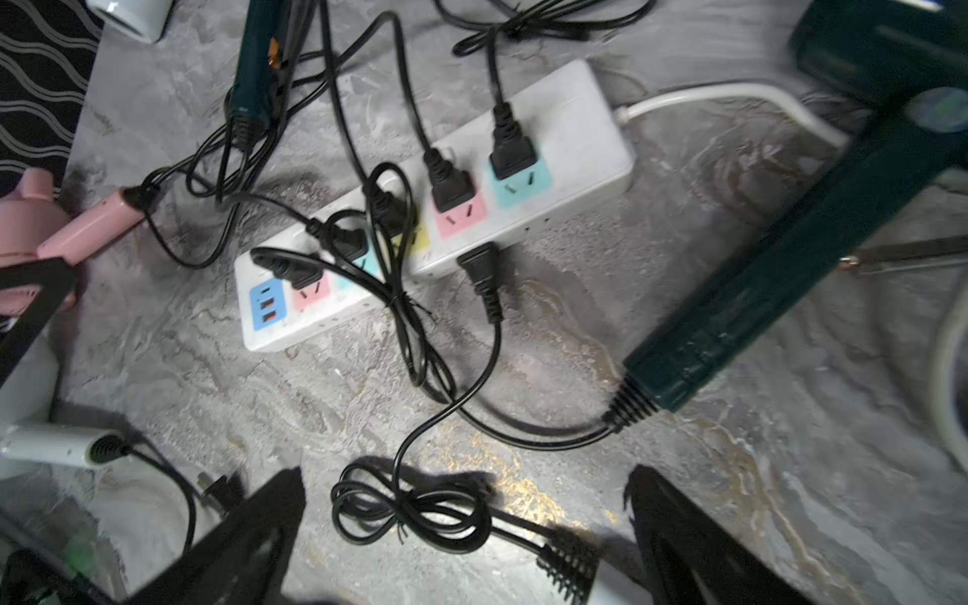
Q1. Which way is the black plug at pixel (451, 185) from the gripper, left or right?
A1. left

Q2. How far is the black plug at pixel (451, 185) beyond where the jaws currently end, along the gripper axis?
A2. 14.9 centimetres in the pointing direction.

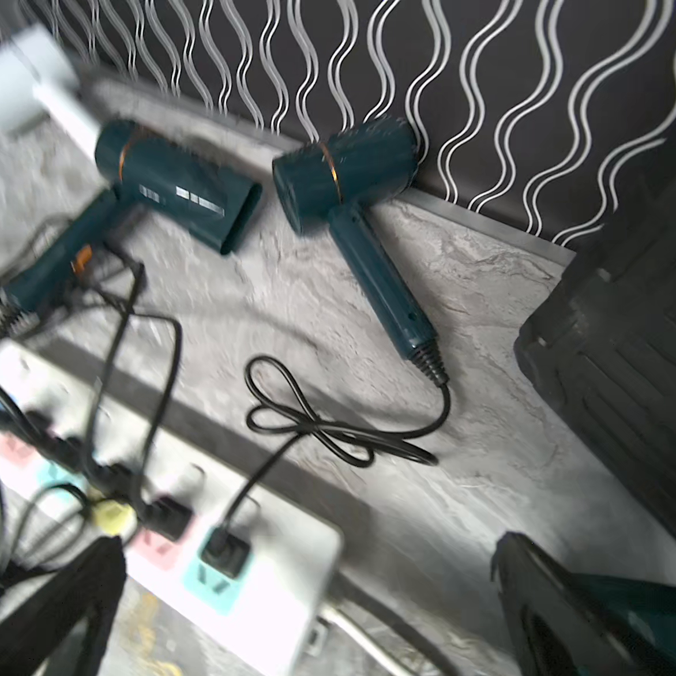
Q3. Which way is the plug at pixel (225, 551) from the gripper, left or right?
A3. left

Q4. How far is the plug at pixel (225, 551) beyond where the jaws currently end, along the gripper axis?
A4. 8.4 centimetres in the pointing direction.

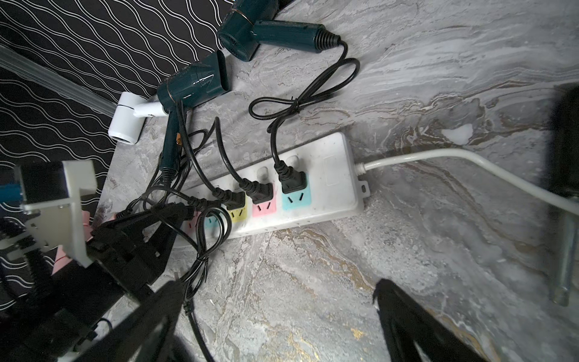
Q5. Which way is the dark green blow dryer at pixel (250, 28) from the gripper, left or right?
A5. left

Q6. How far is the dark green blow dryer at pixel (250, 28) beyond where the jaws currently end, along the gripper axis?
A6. 34.6 centimetres in the pointing direction.

